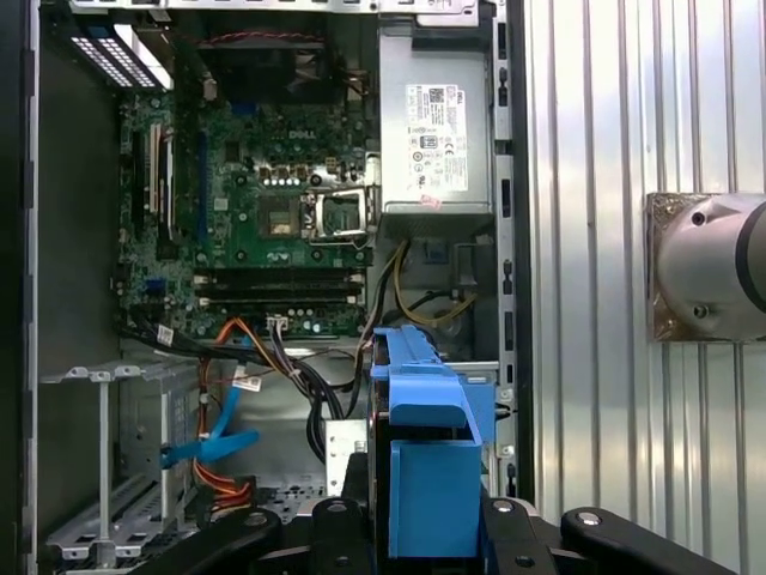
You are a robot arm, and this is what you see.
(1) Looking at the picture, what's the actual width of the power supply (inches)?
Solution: Somewhere near 3.0 inches.
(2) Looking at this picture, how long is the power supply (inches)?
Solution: It comes to about 4.5 inches.
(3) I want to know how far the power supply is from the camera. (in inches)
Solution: Maybe 13.4 inches.
